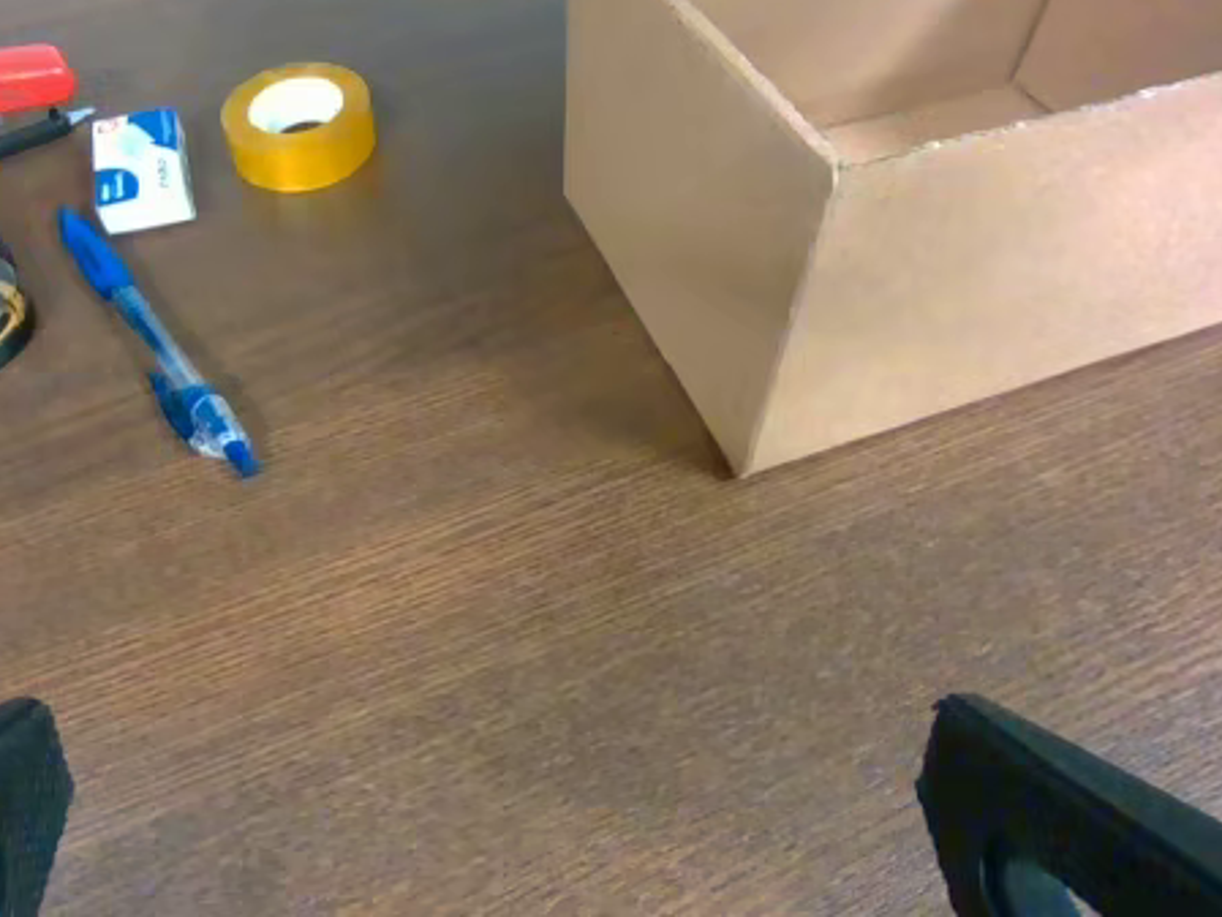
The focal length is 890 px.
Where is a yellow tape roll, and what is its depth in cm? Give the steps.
Pixel: (300, 126)
Edges: (230, 139), (372, 115)
Span in pixels = sqrt((372 - 230)**2 + (139 - 115)**2) = 144 px
True span ~ 5.2 cm
Distance from the camera = focal length * true span / span in pixels = 890 * 5.2 / 144 = 32.1 cm
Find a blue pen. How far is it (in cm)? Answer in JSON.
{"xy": [197, 412], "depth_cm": 25.4}
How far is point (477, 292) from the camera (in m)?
0.290
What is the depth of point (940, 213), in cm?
17.6
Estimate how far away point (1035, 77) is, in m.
0.338
